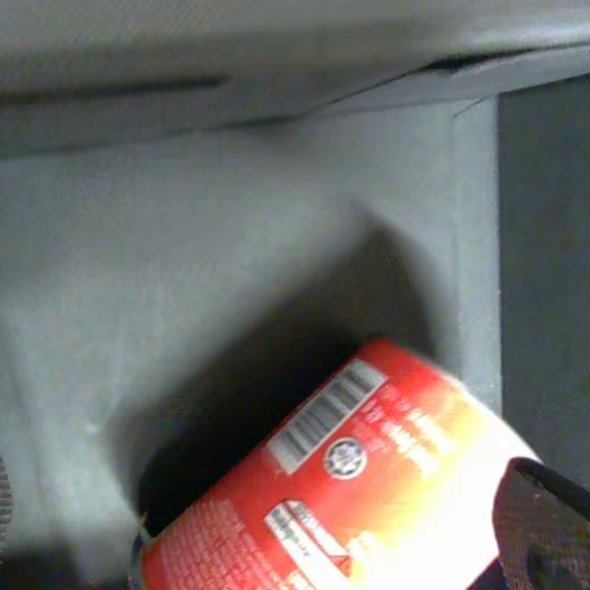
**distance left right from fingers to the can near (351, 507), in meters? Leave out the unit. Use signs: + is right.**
0.026

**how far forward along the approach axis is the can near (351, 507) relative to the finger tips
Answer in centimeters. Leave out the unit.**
2.3

